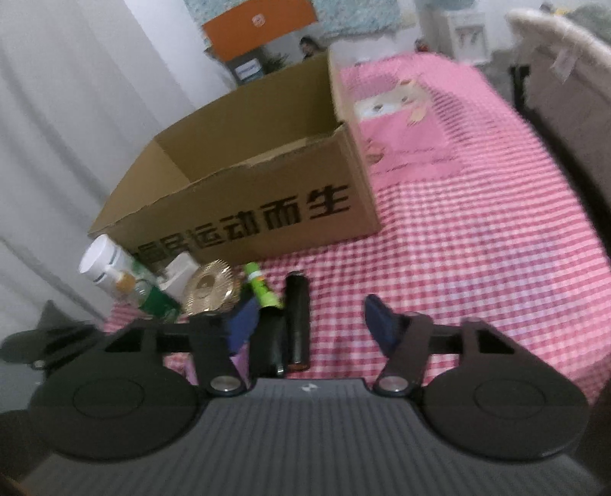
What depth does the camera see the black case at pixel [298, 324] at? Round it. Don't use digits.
Twenty centimetres.
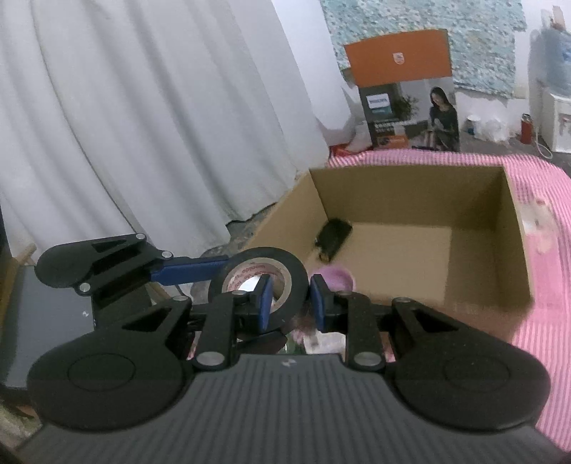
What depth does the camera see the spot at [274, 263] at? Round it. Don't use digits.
Fifteen centimetres.
